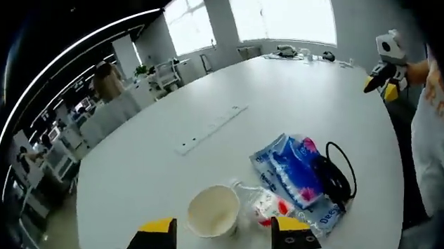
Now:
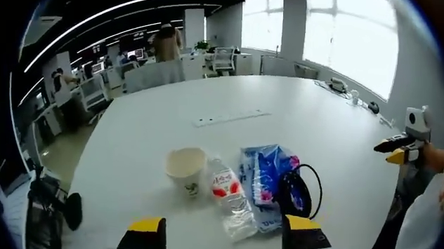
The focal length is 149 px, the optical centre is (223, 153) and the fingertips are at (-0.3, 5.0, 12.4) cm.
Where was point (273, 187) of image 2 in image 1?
[310, 181]
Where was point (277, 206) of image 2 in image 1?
[325, 197]
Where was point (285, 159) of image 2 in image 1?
[300, 146]
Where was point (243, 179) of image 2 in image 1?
[274, 189]
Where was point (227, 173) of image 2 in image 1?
[264, 195]
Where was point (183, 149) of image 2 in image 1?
[199, 195]
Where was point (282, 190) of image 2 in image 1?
[322, 180]
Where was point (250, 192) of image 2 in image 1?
[291, 199]
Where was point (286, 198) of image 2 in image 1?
[330, 185]
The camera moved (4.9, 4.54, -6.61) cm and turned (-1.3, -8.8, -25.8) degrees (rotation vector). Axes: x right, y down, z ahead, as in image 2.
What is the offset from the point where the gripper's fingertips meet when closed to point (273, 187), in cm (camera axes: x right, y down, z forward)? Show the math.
Same point in image 1: (310, 181)
Lens distortion: too large to triangulate
Estimated depth ≈ 27.9 cm
Right of the camera ≈ 9.9 cm
Down from the camera ≈ 6.8 cm
From the fingertips = (right, down, depth) - fingertips = (9.9, 6.8, 27.9) - (-0.3, 5.0, 12.4) = (10.2, 1.8, 15.5) cm
Between the fingers? no
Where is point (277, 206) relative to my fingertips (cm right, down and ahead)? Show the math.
Same point in image 1: (325, 197)
Lens distortion: too large to triangulate
Estimated depth ≈ 25.3 cm
Right of the camera ≈ 10.1 cm
Down from the camera ≈ 10.0 cm
From the fingertips = (right, down, depth) - fingertips = (10.1, 10.0, 25.3) - (-0.3, 5.0, 12.4) = (10.4, 5.0, 12.9) cm
Between the fingers? no
